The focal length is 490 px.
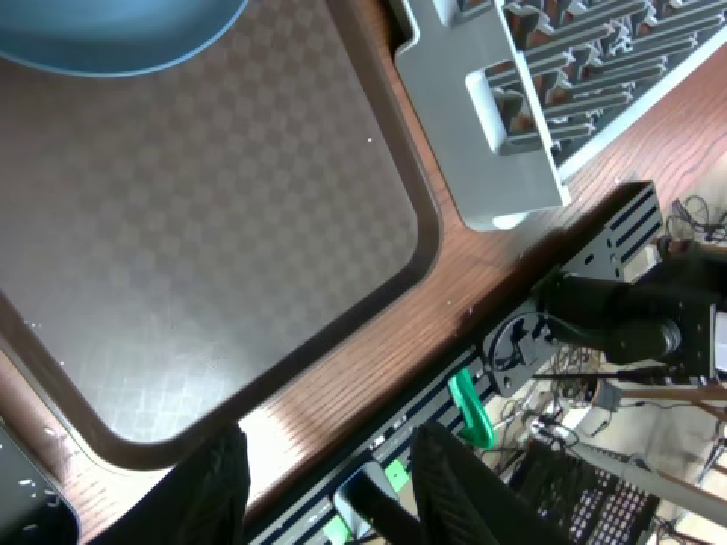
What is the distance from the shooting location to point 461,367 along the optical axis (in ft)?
1.391

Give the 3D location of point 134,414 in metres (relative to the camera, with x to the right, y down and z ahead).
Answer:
(-0.145, 0.089, 0.297)

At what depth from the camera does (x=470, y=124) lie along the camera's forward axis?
1.211 ft

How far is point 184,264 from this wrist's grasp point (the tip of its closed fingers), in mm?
240

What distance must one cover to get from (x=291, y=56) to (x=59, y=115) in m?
0.153

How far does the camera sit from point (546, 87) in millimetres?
458

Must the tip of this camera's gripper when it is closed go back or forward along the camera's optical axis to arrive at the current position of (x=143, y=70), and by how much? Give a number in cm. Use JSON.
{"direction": "forward", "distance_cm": 14.3}

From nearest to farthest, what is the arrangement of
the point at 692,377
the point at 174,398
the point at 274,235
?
the point at 174,398 → the point at 274,235 → the point at 692,377

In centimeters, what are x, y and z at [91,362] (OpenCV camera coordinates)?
(-16.3, 5.4, 28.1)

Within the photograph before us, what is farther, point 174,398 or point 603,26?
point 603,26

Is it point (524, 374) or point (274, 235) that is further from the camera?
point (524, 374)

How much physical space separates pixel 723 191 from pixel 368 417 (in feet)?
7.885

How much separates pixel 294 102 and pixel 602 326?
302 millimetres

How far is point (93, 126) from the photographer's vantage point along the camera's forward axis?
0.272 meters

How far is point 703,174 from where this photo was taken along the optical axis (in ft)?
2.159

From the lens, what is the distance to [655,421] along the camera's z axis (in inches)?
85.80

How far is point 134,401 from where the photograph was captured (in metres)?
0.297

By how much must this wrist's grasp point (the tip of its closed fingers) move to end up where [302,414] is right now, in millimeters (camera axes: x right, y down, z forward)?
(-38, 73, 274)

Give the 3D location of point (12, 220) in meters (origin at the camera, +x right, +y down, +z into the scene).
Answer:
(-0.193, -0.029, 0.253)

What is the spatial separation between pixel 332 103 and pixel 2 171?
8.39 inches

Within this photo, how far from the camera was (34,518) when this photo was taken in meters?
0.271

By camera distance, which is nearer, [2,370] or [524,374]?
[2,370]

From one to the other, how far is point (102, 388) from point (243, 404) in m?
0.091

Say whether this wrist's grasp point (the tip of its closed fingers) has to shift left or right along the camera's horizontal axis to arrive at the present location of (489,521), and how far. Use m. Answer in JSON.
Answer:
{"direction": "right", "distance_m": 0.024}

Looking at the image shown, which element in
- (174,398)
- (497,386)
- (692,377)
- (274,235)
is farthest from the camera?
(497,386)

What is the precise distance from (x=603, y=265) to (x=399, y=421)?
0.893 feet

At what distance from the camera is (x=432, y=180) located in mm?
416
